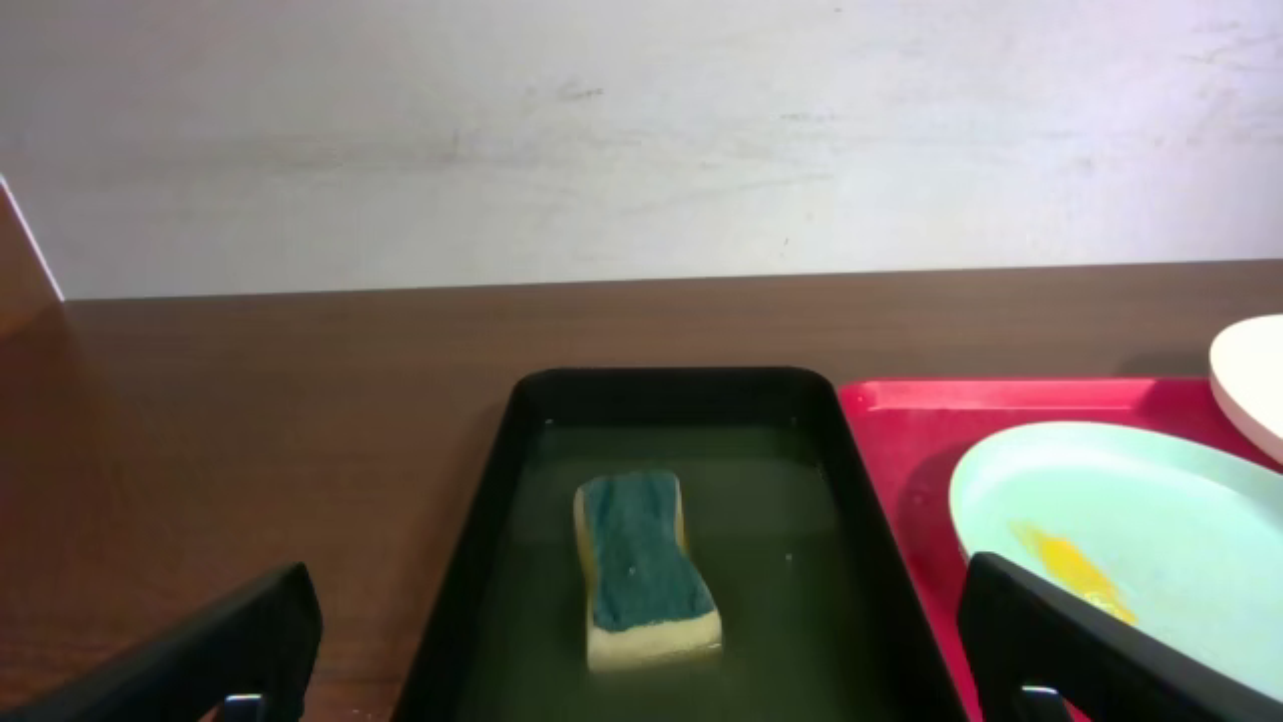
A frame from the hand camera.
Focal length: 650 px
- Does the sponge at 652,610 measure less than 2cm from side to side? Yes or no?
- no
